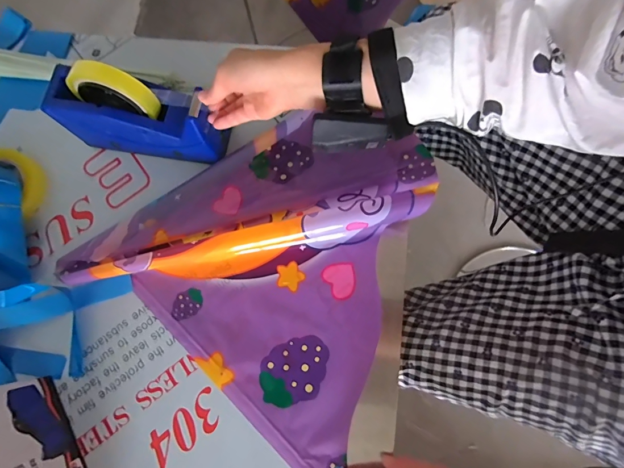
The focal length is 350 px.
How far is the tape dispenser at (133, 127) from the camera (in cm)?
43.6
